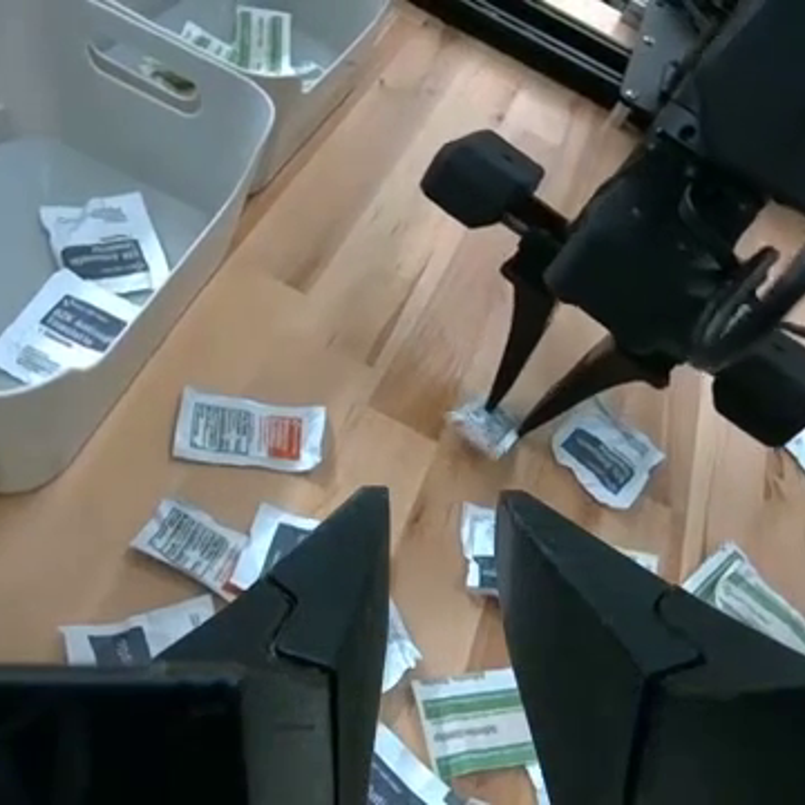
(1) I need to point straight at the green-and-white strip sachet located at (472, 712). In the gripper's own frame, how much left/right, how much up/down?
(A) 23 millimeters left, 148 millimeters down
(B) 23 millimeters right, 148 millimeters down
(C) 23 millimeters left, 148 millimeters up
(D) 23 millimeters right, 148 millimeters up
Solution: B
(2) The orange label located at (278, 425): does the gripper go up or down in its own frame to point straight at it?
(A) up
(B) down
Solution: B
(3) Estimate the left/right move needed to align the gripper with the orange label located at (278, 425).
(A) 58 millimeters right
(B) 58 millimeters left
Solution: B
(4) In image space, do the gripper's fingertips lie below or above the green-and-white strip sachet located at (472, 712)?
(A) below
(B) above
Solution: B
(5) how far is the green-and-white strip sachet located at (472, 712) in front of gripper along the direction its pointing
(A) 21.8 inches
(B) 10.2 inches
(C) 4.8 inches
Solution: C
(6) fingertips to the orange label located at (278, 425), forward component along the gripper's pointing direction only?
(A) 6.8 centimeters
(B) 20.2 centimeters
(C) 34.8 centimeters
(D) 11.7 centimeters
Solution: B
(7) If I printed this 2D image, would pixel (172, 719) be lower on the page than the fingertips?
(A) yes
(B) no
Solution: A
